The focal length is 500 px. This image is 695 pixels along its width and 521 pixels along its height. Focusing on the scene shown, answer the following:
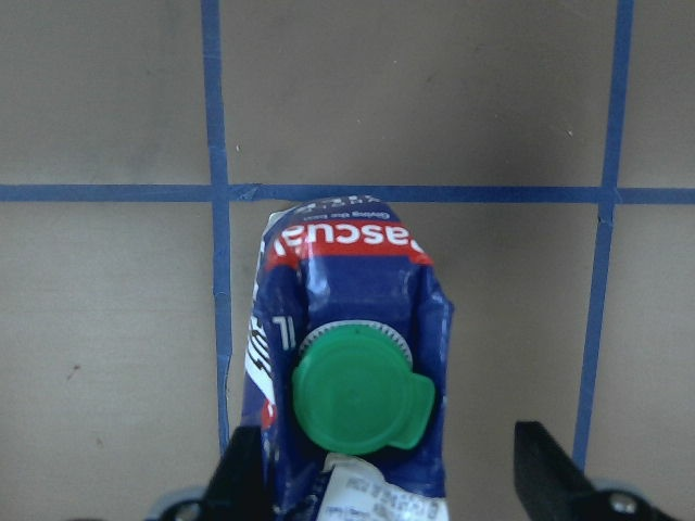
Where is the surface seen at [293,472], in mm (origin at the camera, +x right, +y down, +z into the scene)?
(-15, 53, 123)

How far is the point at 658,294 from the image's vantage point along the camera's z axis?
326mm

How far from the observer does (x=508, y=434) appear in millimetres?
341

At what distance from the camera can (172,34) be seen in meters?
0.281

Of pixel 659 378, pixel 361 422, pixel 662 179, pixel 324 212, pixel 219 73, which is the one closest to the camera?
pixel 361 422

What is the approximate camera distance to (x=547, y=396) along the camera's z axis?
337mm

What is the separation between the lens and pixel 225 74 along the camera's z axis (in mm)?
287

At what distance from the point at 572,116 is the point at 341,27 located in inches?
5.78

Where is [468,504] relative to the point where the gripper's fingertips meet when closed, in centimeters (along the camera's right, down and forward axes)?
(6.9, 11.3, 19.0)

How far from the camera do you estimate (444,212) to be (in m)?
0.309

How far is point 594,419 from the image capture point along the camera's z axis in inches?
13.46

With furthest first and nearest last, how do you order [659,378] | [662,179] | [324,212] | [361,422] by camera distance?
[659,378] → [662,179] → [324,212] → [361,422]

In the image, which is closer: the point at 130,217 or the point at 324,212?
the point at 324,212

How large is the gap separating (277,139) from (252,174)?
0.025 m

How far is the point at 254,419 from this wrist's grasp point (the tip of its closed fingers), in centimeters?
4.4

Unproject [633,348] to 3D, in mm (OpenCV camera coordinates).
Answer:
(186, 61, 333)

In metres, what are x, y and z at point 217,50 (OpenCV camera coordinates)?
(-0.077, -0.117, 0.284)

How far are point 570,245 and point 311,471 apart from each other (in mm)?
247

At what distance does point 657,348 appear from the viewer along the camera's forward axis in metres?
0.334

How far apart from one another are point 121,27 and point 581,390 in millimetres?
362

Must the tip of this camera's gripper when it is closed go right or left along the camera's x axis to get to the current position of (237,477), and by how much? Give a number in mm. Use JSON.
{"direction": "left", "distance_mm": 39}

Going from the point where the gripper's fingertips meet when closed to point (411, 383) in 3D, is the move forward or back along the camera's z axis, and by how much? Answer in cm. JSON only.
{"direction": "back", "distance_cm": 3.4}

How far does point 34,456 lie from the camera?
32.6 cm

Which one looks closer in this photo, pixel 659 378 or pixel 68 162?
pixel 68 162

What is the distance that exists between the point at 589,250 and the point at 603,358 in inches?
2.97

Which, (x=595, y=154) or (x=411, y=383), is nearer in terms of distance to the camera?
(x=411, y=383)

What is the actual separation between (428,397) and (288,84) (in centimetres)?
21.9
